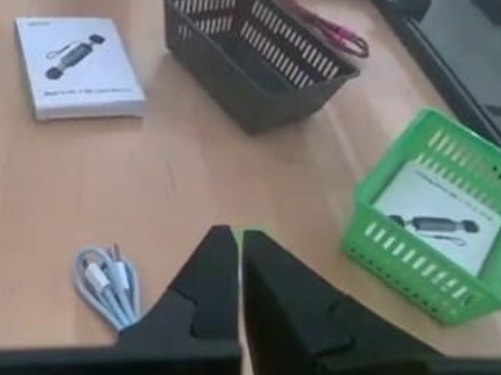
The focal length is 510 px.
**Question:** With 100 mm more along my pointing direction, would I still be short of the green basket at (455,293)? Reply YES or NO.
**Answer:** YES

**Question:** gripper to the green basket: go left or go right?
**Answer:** right

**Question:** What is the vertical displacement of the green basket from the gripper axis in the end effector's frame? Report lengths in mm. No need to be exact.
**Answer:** 120 down

